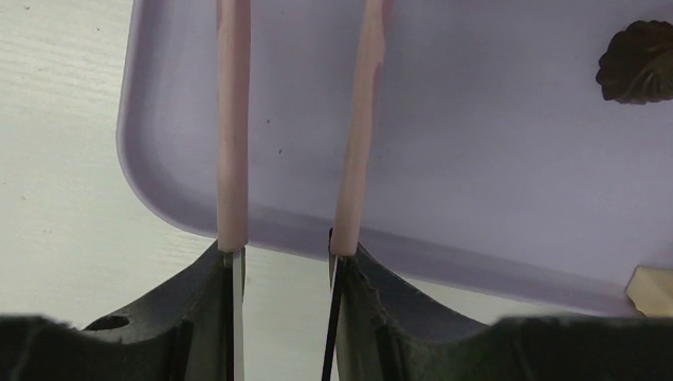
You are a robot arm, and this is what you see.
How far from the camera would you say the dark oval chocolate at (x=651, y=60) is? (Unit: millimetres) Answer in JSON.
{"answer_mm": 156}

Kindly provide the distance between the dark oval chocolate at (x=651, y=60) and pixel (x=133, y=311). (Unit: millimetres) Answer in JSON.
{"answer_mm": 170}

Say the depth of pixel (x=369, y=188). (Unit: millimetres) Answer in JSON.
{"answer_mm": 180}

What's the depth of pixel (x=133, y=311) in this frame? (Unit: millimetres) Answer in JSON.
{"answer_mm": 77}

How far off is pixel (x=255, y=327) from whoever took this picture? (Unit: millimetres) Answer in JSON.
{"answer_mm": 207}

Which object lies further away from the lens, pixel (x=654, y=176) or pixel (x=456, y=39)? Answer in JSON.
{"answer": "pixel (x=654, y=176)"}

